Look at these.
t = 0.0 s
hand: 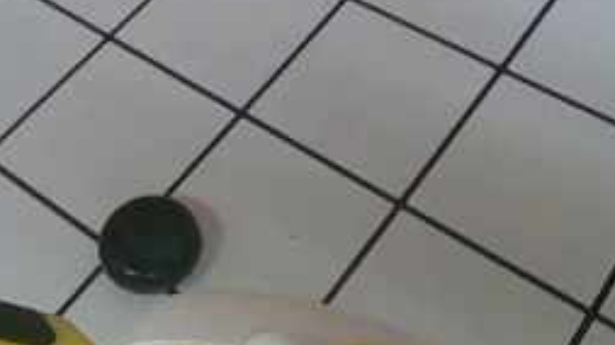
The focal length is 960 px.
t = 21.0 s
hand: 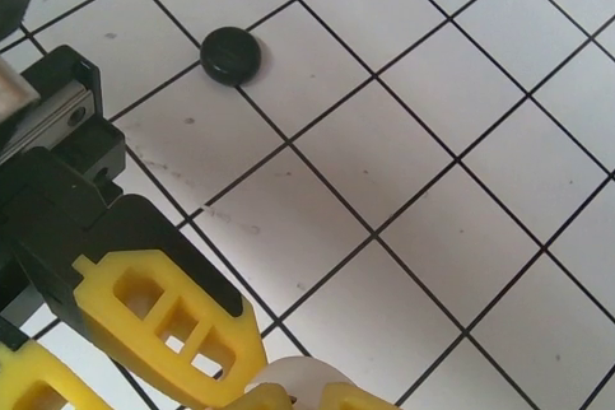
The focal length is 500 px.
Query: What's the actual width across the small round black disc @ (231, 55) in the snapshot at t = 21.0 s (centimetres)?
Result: 4.8
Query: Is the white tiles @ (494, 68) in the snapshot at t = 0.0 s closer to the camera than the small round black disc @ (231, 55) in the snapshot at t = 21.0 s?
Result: no
